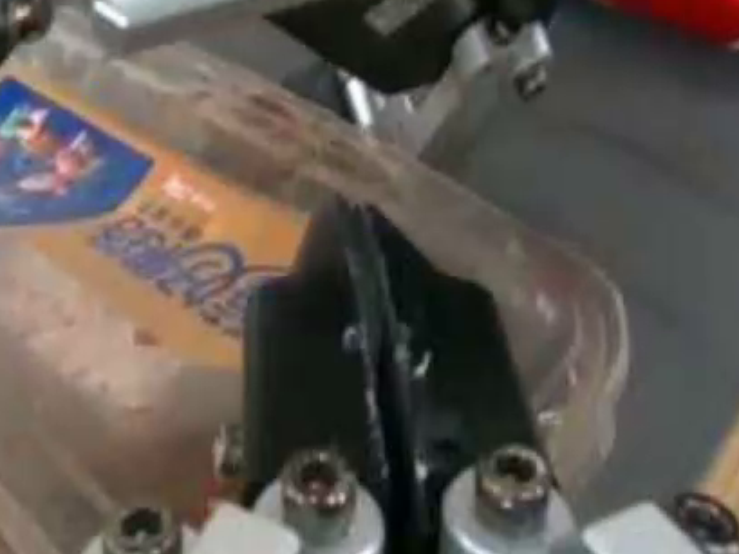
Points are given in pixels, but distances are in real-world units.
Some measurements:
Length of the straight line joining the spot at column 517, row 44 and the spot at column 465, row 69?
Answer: 0.010 m
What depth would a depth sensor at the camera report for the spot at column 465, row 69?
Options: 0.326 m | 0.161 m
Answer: 0.161 m
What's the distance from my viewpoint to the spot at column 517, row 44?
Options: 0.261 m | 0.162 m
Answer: 0.162 m
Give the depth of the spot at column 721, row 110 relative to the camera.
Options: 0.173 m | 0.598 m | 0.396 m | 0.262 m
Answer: 0.262 m
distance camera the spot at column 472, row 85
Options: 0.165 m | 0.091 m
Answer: 0.165 m
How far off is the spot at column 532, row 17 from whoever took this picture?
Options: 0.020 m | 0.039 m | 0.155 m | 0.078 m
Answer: 0.155 m
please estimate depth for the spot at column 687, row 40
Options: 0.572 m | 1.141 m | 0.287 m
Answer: 0.287 m
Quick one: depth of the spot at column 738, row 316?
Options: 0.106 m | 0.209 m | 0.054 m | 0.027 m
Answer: 0.209 m
